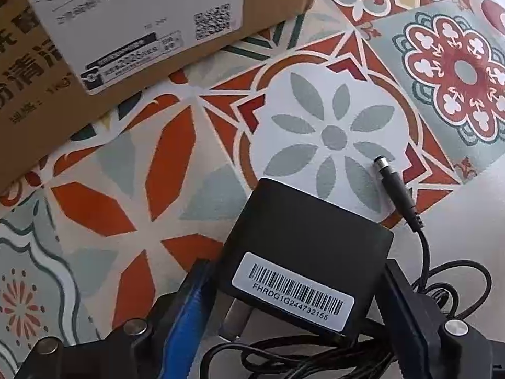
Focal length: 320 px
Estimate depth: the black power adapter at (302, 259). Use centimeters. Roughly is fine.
10 centimeters.
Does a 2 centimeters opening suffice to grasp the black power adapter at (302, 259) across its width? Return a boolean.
False
